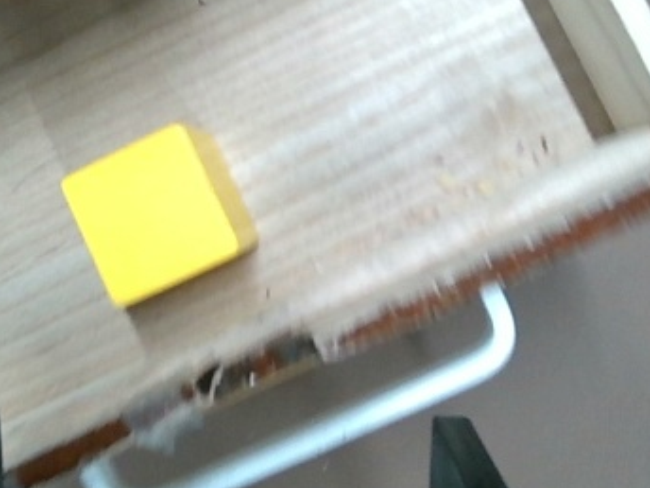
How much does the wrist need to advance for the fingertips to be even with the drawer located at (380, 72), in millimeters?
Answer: Around 135 mm forward.
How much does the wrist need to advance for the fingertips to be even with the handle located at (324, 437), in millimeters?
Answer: Around 91 mm forward.
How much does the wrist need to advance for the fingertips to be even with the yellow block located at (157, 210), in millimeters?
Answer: Around 91 mm forward.
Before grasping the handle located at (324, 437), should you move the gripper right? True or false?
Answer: True
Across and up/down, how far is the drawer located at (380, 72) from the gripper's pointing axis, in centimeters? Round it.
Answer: You'd move 6 cm to the right and 8 cm up.
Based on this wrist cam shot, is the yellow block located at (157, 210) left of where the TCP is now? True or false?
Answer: True
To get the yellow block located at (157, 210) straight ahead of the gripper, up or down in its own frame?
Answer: Move up.
